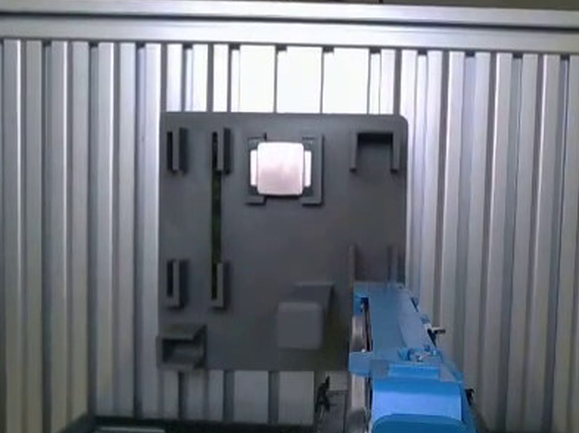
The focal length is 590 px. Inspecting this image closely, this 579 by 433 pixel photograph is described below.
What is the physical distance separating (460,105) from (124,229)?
11.86 inches

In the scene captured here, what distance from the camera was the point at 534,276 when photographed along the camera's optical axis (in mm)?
473

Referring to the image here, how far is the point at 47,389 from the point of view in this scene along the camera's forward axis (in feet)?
1.691

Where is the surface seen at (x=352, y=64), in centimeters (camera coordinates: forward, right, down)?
(48.8, 5.3, -12.7)

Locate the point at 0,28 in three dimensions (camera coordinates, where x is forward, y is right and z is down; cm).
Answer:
(51.6, -24.0, -15.7)

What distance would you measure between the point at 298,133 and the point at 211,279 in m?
0.138

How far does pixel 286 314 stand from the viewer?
0.353 meters

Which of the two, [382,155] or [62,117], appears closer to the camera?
[382,155]

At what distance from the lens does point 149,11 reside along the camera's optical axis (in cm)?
50.4

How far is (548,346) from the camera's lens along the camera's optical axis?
1.548 ft

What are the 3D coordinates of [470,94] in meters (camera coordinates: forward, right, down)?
(0.480, 0.152, -0.102)

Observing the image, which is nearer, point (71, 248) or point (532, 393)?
point (532, 393)

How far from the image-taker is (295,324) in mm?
352

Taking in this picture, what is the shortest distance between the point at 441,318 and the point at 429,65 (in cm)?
21.2

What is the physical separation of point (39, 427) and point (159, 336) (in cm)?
15.5

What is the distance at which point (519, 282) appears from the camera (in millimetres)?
474

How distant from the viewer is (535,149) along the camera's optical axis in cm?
47.5

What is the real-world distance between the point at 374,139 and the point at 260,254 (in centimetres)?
13.4

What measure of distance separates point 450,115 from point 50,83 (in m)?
0.337

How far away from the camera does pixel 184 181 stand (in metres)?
0.494
